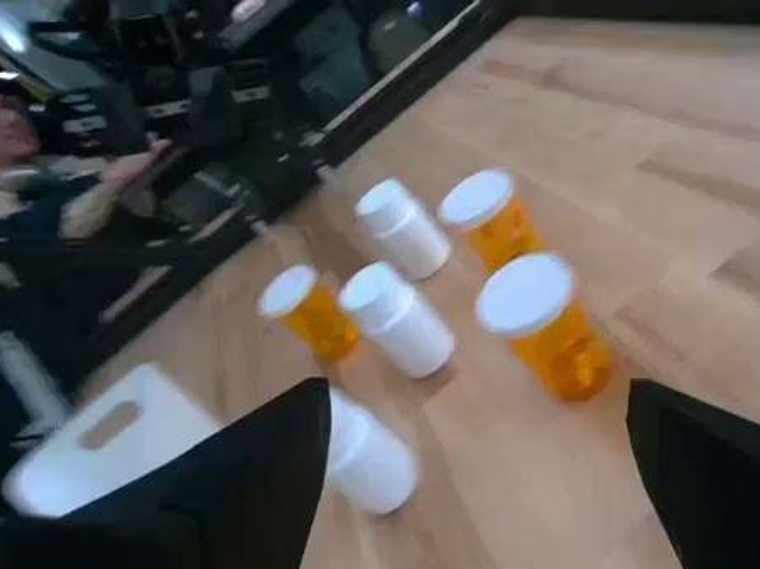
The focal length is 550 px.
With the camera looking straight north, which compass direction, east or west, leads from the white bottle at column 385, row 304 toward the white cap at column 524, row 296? east
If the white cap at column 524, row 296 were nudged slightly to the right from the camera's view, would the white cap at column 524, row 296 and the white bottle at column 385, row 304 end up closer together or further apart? further apart
